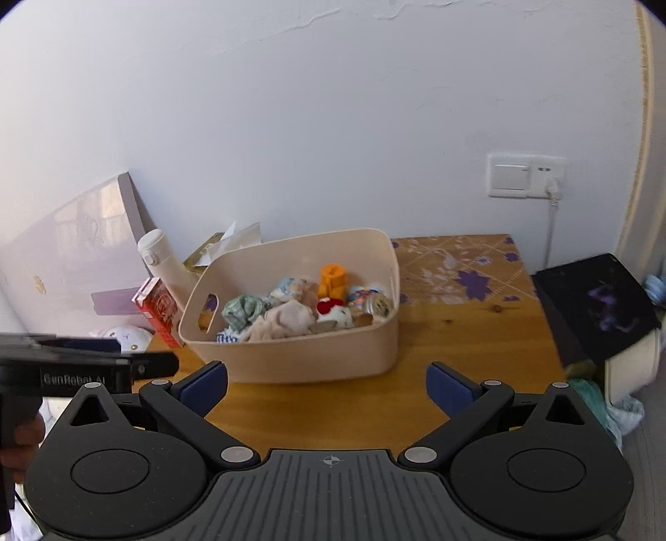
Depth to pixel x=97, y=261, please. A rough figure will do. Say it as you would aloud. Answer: twenty-eight inches
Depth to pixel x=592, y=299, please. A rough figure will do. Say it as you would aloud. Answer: eighteen inches
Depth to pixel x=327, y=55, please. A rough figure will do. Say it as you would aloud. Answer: sixteen inches
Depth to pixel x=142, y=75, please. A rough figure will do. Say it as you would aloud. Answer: seventeen inches
